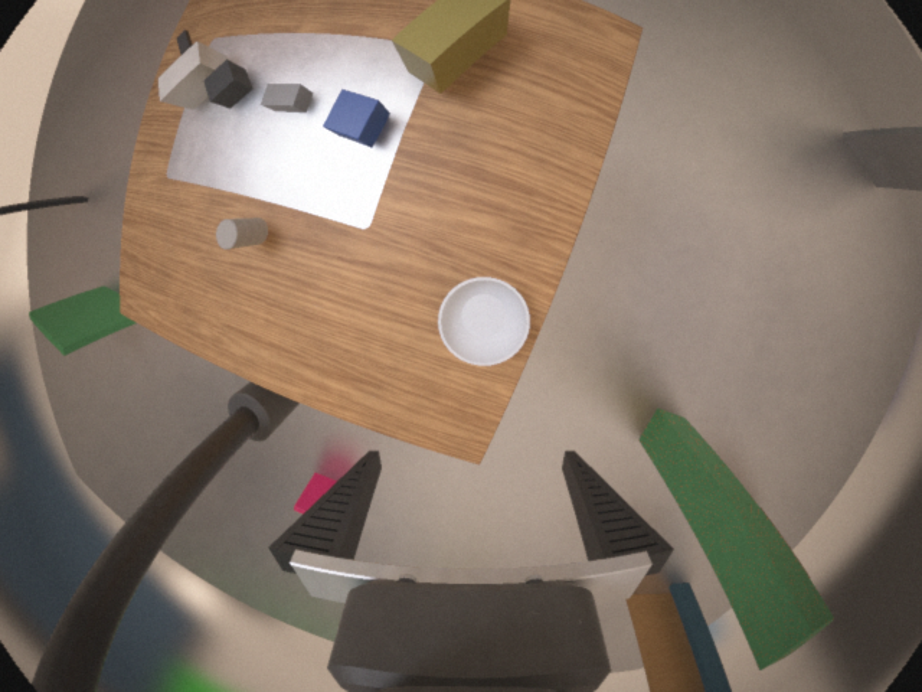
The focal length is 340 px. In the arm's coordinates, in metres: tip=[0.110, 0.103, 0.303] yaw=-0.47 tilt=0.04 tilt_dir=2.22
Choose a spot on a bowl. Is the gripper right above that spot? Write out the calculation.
Bowl: pixel (483, 320)
Going straight down, the gripper lands at: (479, 311)
Offset right in the picture ≈ 0.005 m
Offset up in the picture ≈ -0.012 m
Picture right, in the arm's axes = (cos(yaw), sin(yaw)) = (cos(-0.47), sin(-0.47)) = (0.892, -0.453)
Picture up, in the arm's axes = (-sin(yaw), cos(yaw)) = (0.453, 0.892)
Move = offset right · picture right + offset up · picture up = 0.005 · (0.892, -0.453) + (-0.012) · (0.453, 0.892) = (-0.001, -0.013) m
Goal = tip + move = (0.110, 0.103) + (-0.001, -0.013) = (0.109, 0.090) m
Distance to move = √((-0.001)² + (-0.013)²) = 0.013 m
Lined up (within 0.02 m)? 0.013 < 0.02, so yes
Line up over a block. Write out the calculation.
Block: pixel (356, 117)
Going straight down, the gripper lands at: (479, 311)
Offset right in the picture ≈ -0.124 m
Offset up in the picture ≈ 0.224 m
Picture right, in the arm's axes = (cos(yaw), sin(yaw)) = (cos(-0.47), sin(-0.47)) = (0.892, -0.453)
Picture up, in the arm's axes = (-sin(yaw), cos(yaw)) = (0.453, 0.892)
Move = offset right · picture right + offset up · picture up = -0.124 · (0.892, -0.453) + 0.224 · (0.453, 0.892) = (-0.009, 0.256) m
Goal = tip + move = (0.110, 0.103) + (-0.009, 0.256) = (0.101, 0.359) m
Distance to move = √((-0.009)² + 0.256²) = 0.256 m
Lined up before the move (within 0.02 m)? 0.256 ≥ 0.02, so no
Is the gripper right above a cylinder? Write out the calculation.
Cylinder: pixel (241, 232)
Going straight down, the gripper lands at: (479, 311)
Offset right in the picture ≈ -0.273 m
Offset up in the picture ≈ 0.115 m
Picture right, in the arm's axes = (cos(yaw), sin(yaw)) = (cos(-0.47), sin(-0.47)) = (0.892, -0.453)
Picture up, in the arm's axes = (-sin(yaw), cos(yaw)) = (0.453, 0.892)
Move = offset right · picture right + offset up · picture up = -0.273 · (0.892, -0.453) + 0.115 · (0.453, 0.892) = (-0.191, 0.226) m
Goal = tip + move = (0.110, 0.103) + (-0.191, 0.226) = (-0.081, 0.329) m
Distance to move = √((-0.191)² + 0.226²) = 0.296 m
Lined up (within 0.02 m)? 0.296 ≥ 0.02, so no
